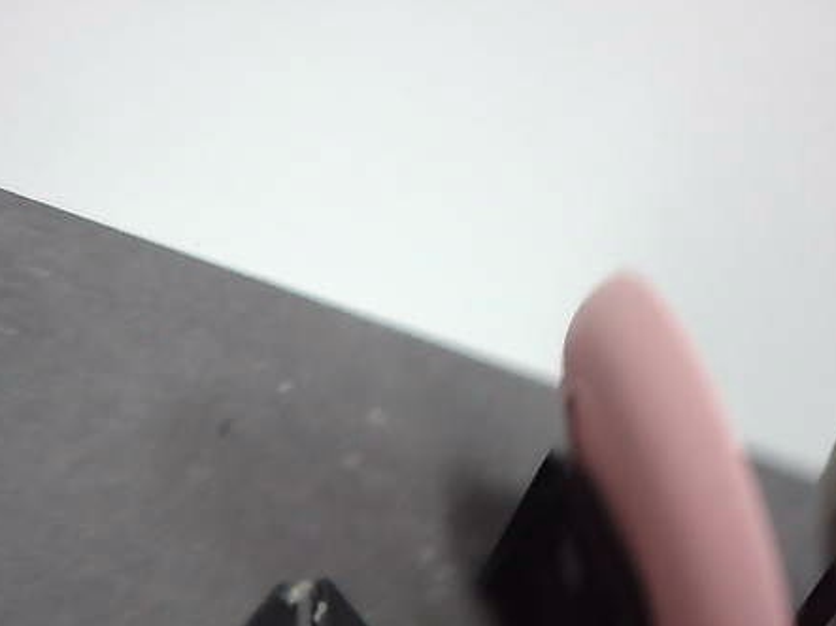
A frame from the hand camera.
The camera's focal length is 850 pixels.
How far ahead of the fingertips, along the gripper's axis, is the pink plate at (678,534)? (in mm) 140
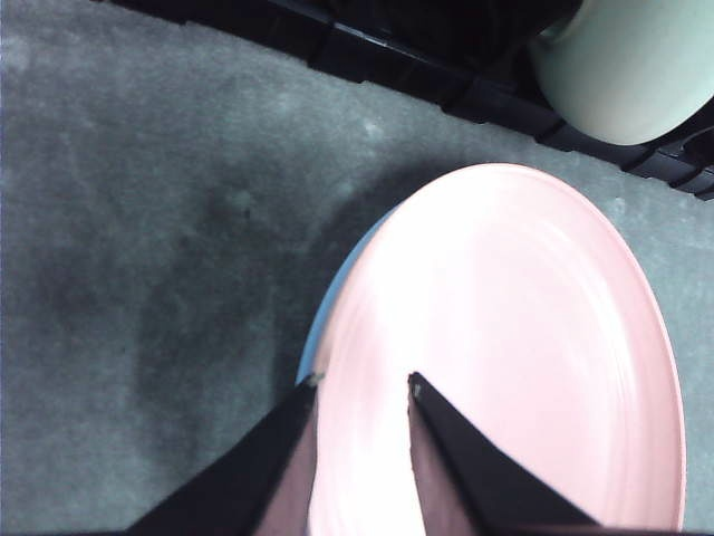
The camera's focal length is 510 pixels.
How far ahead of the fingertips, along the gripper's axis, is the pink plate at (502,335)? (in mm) 90
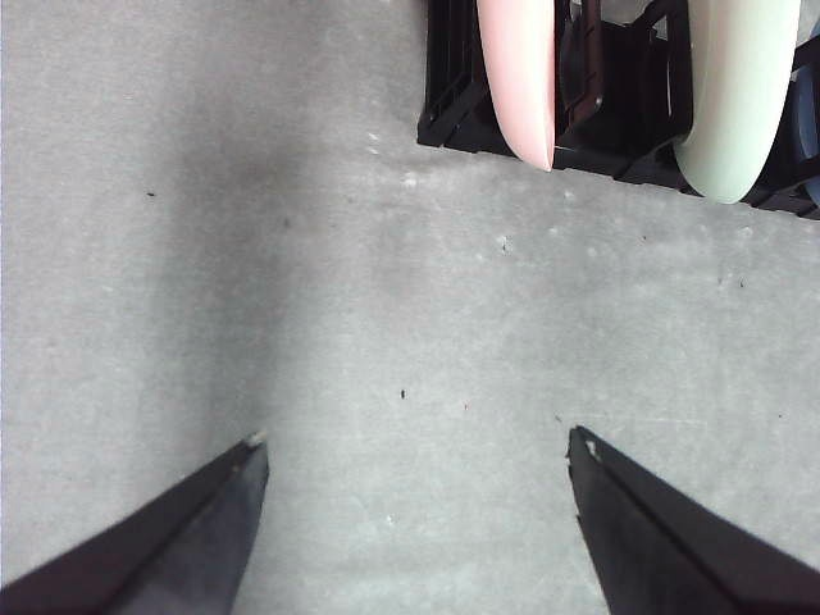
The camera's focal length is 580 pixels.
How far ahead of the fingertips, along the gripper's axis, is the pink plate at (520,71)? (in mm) 193
